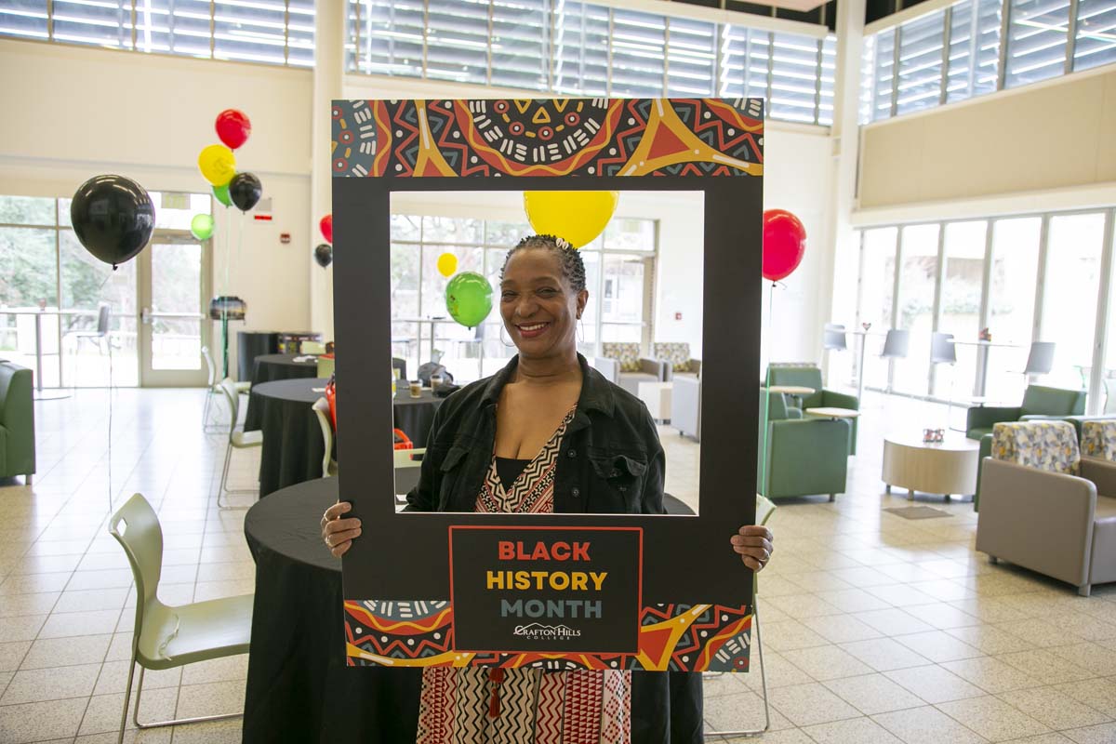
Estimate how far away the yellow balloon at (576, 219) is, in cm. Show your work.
Endpoints: (524, 206), (617, 206)
True size ≈ 17.2 cm
Apparent size = 617 − 524 = 93 px
Focal length ≈ 790 px
Depth = focal length × true size ÷ apparent size = 790 × 17.2 ÷ 93 = 146.1 cm
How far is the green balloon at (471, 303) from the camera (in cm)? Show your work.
Endpoints: (468, 271), (468, 328)
True size ≈ 31.7 cm
Apparent size = 328 − 271 = 57 px
Depth = focal length × true size ÷ apparent size = 790 × 31.7 ÷ 57 = 439.4 cm
